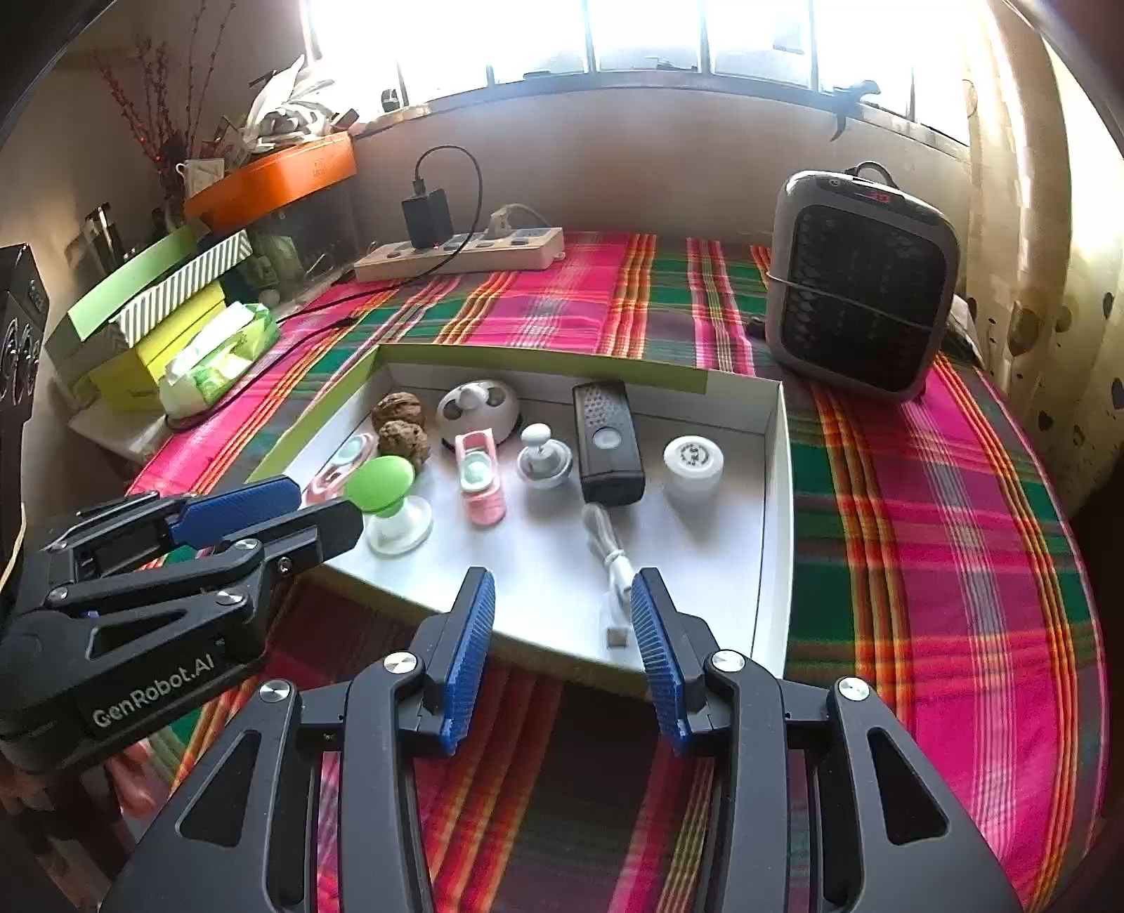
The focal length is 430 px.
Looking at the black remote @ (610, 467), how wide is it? roughly 2.6cm
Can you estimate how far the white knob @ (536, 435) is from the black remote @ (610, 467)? Looks like 3.4cm.
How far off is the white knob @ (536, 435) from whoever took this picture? Depth: 18.2cm.
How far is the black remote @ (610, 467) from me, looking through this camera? Roughly 17.8cm from the viewpoint.
